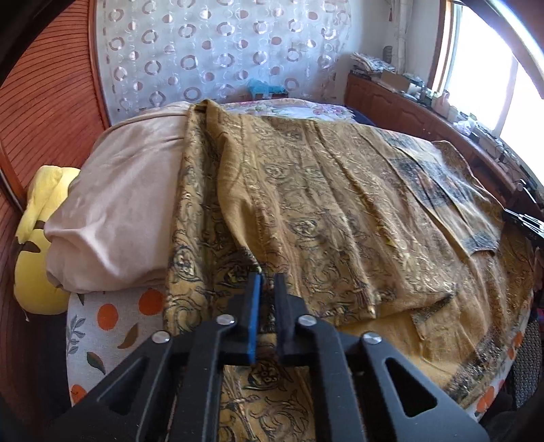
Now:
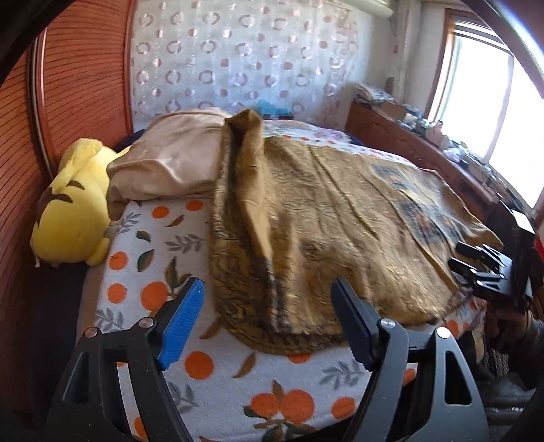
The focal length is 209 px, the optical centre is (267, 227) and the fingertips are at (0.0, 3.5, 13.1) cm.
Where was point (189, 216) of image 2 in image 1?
[145, 324]
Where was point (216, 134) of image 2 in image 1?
[172, 152]
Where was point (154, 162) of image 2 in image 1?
[78, 235]
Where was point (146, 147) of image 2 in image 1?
[80, 193]
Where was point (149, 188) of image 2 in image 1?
[81, 281]
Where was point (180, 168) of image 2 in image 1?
[115, 246]
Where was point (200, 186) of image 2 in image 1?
[148, 276]
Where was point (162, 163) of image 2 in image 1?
[88, 236]
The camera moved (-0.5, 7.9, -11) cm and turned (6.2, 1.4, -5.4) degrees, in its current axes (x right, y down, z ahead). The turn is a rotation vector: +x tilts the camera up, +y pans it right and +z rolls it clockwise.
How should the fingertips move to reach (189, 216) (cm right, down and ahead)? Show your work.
In image 1: (145, 324)
Lens distortion: too large to triangulate
Estimated depth ≈ 20.7 cm
Right of the camera ≈ -8.2 cm
Down from the camera ≈ -1.2 cm
From the fingertips = (right, down, depth) - fingertips = (-8.2, -1.2, 20.7) - (0.0, 3.5, 13.1) = (-8.2, -4.7, 7.6) cm
Between the fingers? no
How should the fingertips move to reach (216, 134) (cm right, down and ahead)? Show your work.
In image 1: (172, 152)
Lens distortion: large, but it mostly cancels out here
Corrected for the turn = (172, 152) rotated by (-6.2, -1.4, 5.4) degrees = (175, 167)
Shift in x = 175 - 216 = -41 px
Pixels from centre = 175 - 267 = -92 px
Depth = (focal length × move right - pixels from centre × move ahead) / shift = (209 × (-0.5) - (-92) × (-11)) / (-41) = (-104.5 - 1012) / (-41) = -1116.5 / (-41) = 27.2 cm
Right of the camera ≈ -7.3 cm
Down from the camera ≈ -13.4 cm
From the fingertips = (right, down, depth) - fingertips = (-7.3, -13.4, 27.2) - (0.0, 3.5, 13.1) = (-7.3, -16.9, 14.1) cm
Between the fingers? no
